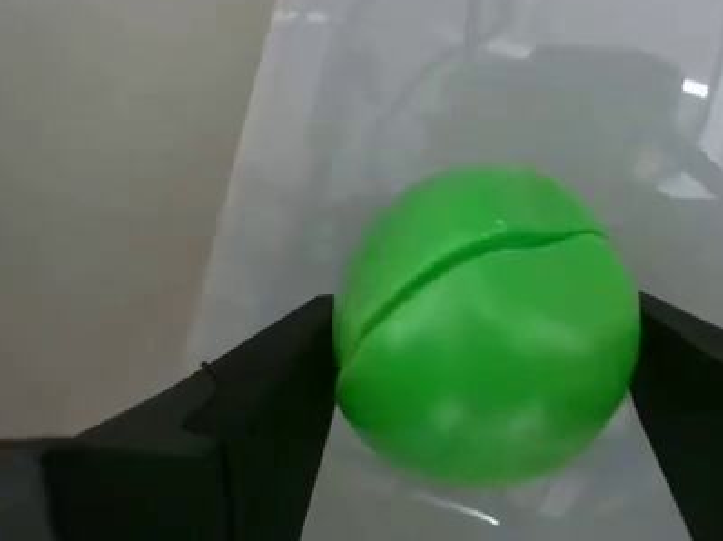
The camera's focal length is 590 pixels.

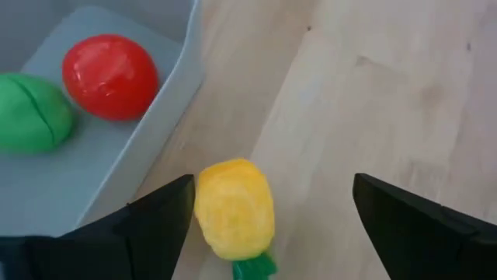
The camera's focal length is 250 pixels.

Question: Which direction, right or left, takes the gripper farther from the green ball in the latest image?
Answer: right

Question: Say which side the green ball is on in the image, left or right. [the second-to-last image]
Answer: right

